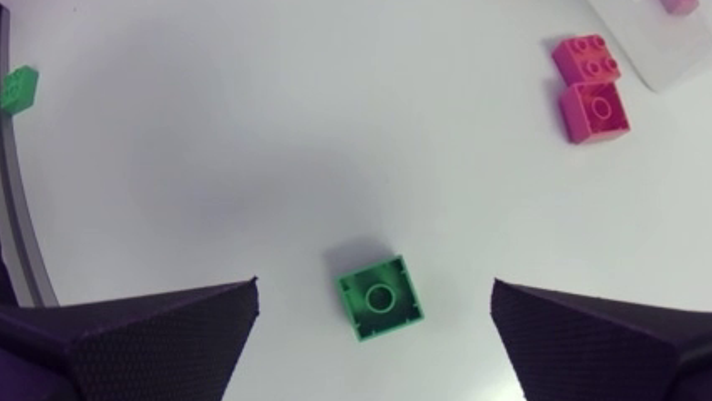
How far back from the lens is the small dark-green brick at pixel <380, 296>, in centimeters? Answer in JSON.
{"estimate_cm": 17}
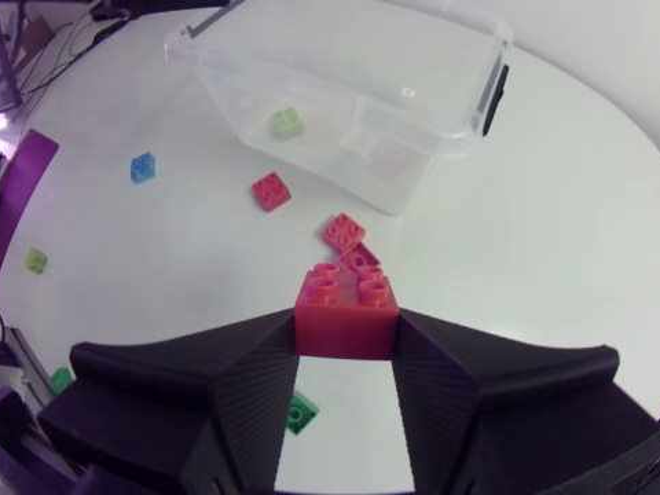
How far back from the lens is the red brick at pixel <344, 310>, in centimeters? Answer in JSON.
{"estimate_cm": 9}
